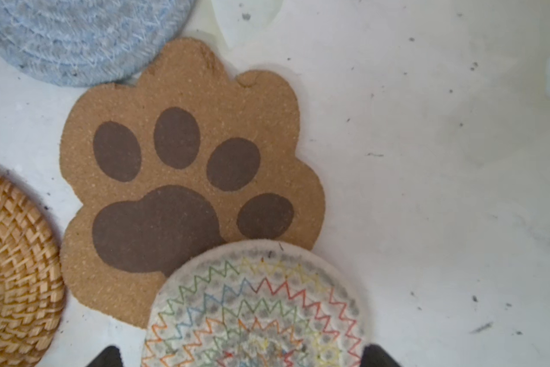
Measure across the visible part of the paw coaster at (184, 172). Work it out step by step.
Real size ≈ 11.2 cm
Edges: (68, 227), (298, 117)
Apparent size = sqrt((298 - 68)^2 + (227 - 117)^2) = 255 px
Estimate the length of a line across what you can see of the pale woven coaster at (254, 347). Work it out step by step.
Real size ≈ 9.7 cm
Edges: (145, 340), (365, 340)
Apparent size = 365 - 145 = 220 px
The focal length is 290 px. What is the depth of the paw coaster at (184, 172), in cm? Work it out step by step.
Distance = focal length * real size / apparent size = 290 * 11.2 / 255 = 12.7 cm
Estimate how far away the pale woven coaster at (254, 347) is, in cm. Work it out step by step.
Distance = focal length * real size / apparent size = 290 * 9.7 / 220 = 12.8 cm
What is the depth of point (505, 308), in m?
0.137
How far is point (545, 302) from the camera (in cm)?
13.7
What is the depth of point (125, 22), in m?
0.123
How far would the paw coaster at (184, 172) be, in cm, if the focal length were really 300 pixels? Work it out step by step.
Distance = focal length * real size / apparent size = 300 * 11.2 / 255 = 13.2 cm
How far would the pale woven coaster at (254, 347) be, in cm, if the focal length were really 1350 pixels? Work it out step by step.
Distance = focal length * real size / apparent size = 1350 * 9.7 / 220 = 59.5 cm
